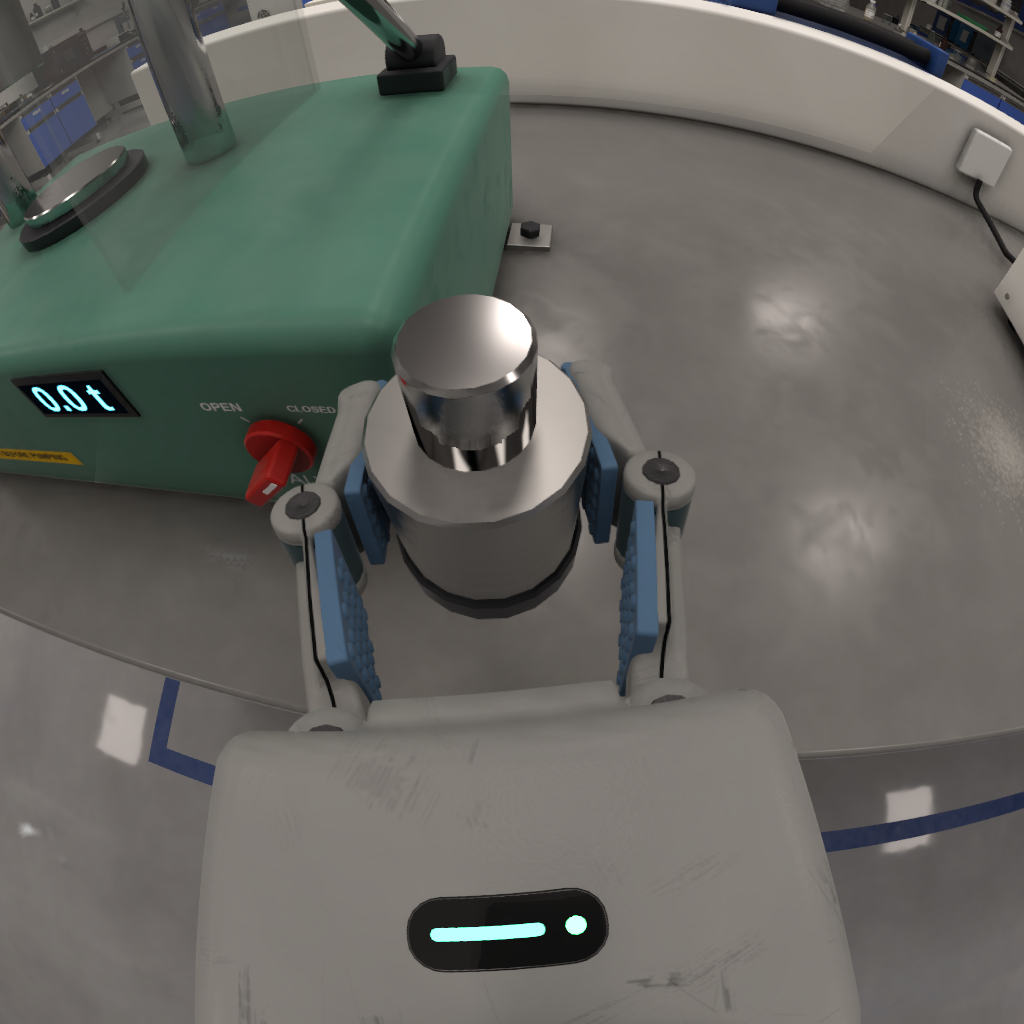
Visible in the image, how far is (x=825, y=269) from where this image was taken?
35.3 centimetres

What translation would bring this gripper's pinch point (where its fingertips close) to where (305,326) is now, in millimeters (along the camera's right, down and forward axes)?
(-55, -37, 13)

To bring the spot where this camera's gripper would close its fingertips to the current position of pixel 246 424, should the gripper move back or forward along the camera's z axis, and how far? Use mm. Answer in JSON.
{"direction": "forward", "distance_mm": 57}

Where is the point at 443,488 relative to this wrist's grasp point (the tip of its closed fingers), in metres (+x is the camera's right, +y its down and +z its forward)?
(-0.005, 0.015, -0.035)

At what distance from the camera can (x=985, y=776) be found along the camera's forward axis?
2.759ft

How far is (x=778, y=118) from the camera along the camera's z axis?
1.487ft

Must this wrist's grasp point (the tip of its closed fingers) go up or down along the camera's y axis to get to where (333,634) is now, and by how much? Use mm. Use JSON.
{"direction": "down", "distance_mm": 39}

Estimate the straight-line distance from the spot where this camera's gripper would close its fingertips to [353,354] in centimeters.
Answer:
5.2

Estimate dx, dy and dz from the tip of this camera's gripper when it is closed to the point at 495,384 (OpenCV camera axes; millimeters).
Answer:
(6, 0, -54)

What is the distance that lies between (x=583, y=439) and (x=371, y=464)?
4.2 centimetres

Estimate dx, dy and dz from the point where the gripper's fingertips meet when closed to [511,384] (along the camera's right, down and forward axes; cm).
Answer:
(0.8, -0.1, -5.2)

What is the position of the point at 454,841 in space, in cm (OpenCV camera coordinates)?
(-0.6, 3.3, 4.6)

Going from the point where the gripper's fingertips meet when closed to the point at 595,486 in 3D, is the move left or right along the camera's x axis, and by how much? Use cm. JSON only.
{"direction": "right", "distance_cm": 2.6}

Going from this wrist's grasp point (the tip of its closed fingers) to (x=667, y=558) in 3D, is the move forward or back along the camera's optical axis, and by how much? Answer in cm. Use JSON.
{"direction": "back", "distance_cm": 4.6}

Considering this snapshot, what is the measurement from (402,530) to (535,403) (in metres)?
0.039

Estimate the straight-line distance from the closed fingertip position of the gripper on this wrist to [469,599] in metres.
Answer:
0.042

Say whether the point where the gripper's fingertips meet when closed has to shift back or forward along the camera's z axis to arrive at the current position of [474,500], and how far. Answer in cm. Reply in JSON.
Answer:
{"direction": "back", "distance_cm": 3.6}

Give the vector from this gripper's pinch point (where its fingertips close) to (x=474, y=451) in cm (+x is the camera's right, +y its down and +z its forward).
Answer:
(0.2, 0.9, -4.1)

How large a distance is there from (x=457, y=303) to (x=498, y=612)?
3.18 inches

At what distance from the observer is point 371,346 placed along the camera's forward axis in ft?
0.491
